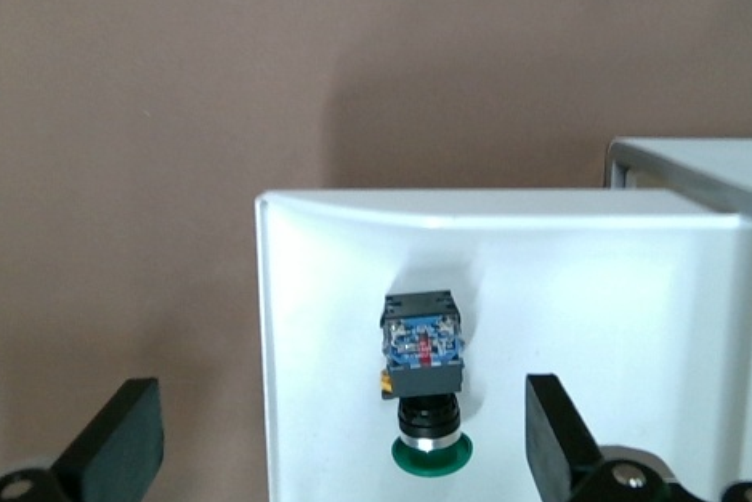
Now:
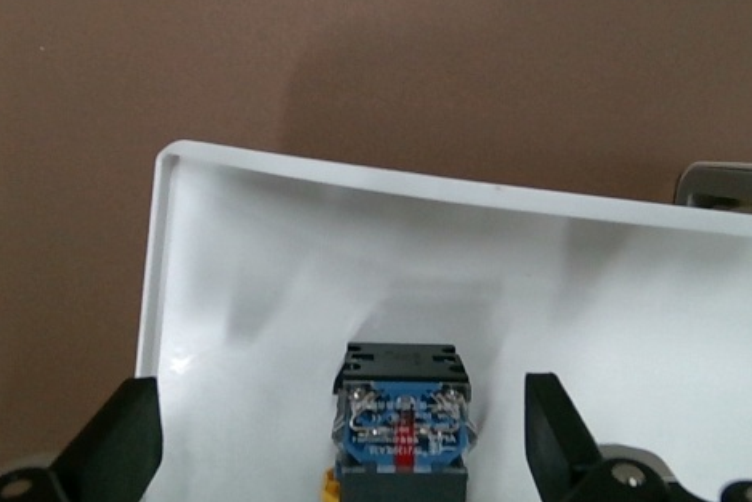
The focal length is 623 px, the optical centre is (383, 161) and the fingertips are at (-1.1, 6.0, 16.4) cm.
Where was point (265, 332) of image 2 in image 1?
[334, 294]
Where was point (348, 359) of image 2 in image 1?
[386, 307]
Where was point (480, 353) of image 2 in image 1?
[466, 293]
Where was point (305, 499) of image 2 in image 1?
[370, 386]
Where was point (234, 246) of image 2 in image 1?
[309, 247]
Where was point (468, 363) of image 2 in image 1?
[459, 300]
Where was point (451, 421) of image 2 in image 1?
[449, 336]
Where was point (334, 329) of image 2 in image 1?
[376, 286]
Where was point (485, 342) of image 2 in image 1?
[469, 285]
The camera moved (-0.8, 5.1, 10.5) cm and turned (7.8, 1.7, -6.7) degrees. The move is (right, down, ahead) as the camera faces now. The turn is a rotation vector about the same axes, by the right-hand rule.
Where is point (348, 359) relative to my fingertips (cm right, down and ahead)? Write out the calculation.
In image 1: (386, 307)
Lens distortion: small
Without the rotation = (386, 307) rotated by (-7.8, -1.7, 6.7) degrees = (344, 398)
Parallax in y = 398 - 359 = 39 px
Pixels from centre = 398 - 161 = 237 px
Depth = (focal length × move down - pixels from centre × move ahead) / parallax = (623 × 5.1 - 237 × 10.5) / 39 = (3177.3 - 2488.5) / 39 = 688.8 / 39 = 17.7 cm
Right of the camera = (x - centre x) × depth / focal length = (348 - 383) × 17.7 / 623 = -1.0 cm
Down from the camera = (y - centre y) × depth / focal length = (359 - 161) × 17.7 / 623 = 5.6 cm
Offset = (right, down, depth) - fingertips = (-1.0, 5.6, 17.7) - (-1.1, 6.0, 16.4) = (0.1, -0.4, 1.3) cm
Between the fingers? maybe
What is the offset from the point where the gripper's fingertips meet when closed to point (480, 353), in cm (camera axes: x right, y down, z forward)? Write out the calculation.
In image 1: (466, 293)
Lens distortion: small
Without the rotation = (466, 293) rotated by (-7.8, -1.7, 6.7) degrees = (429, 392)
Parallax in x = 429 - 480 = -51 px
Pixels from centre = 429 - 383 = 46 px
Depth = (focal length × move right - pixels from centre × move ahead) / parallax = (623 × (-0.8) - 46 × 10.5) / (-51) = (-498.4 - 483) / (-51) = -981.4 / (-51) = 19.2 cm
Right of the camera = (x - centre x) × depth / focal length = (480 - 383) × 19.2 / 623 = 3.0 cm
Down from the camera = (y - centre y) × depth / focal length = (353 - 161) × 19.2 / 623 = 5.9 cm
Offset = (right, down, depth) - fingertips = (3.0, 5.9, 19.2) - (-1.1, 6.0, 16.4) = (4.1, -0.1, 2.8) cm
Between the fingers? no
